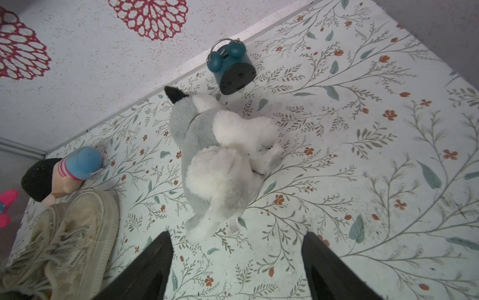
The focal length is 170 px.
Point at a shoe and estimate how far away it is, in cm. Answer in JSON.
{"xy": [80, 247], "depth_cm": 31.2}
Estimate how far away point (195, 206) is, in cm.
21.2
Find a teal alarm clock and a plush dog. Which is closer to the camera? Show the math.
Teal alarm clock: pixel (228, 63), depth: about 32.5 cm
Plush dog: pixel (232, 149), depth: about 19.7 cm
Comparison: 19.7 < 32.5
Answer: plush dog
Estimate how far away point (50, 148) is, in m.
0.683
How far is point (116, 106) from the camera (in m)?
0.586
